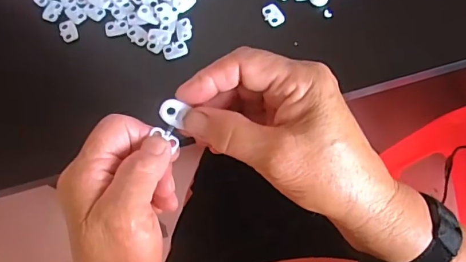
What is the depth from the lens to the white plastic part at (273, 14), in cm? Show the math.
Edge pixels: (266, 5), (279, 26)
True span across the line of sight ≈ 2.0 cm
Apparent span = sqrt((279 - 266)^2 + (26 - 5)^2) = 25 px
Focal length ≈ 440 px
Depth = focal length * true span / apparent span = 440 * 2.0 / 25 = 35.2 cm
